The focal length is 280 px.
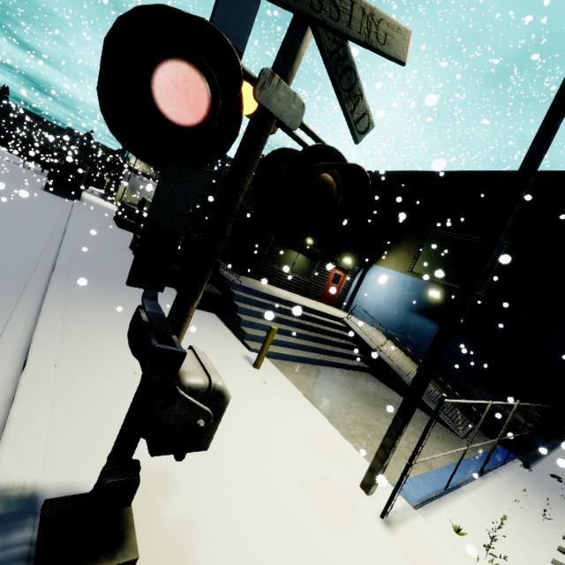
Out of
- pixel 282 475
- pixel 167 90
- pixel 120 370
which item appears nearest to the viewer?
pixel 167 90

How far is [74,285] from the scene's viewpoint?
7410mm

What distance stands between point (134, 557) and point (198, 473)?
118 cm

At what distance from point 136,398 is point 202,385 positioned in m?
0.53

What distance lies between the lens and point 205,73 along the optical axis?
63.3 inches

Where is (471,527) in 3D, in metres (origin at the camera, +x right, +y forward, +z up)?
(3.41, 5.09, -4.41)

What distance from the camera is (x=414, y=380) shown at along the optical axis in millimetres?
4410

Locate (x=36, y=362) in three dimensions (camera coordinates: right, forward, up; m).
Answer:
(-3.57, 4.10, -1.16)

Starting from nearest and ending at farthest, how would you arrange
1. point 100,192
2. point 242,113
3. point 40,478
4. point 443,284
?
point 242,113
point 40,478
point 443,284
point 100,192

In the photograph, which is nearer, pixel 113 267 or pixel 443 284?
pixel 113 267

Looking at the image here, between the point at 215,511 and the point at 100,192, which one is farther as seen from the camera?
the point at 100,192

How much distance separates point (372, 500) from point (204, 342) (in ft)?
16.2

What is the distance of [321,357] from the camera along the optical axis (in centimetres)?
1055

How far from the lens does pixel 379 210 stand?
18031mm

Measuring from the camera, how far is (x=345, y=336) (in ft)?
43.0

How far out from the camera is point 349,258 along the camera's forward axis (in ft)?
55.9

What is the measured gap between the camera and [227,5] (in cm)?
176

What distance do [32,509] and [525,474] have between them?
1230 cm

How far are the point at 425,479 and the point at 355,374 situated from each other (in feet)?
17.2

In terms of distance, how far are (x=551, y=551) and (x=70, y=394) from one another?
8.84 metres

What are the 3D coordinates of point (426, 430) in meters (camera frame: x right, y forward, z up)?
(2.04, 3.98, -2.09)

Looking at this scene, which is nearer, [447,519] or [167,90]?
[167,90]

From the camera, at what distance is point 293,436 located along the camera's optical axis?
5137 millimetres
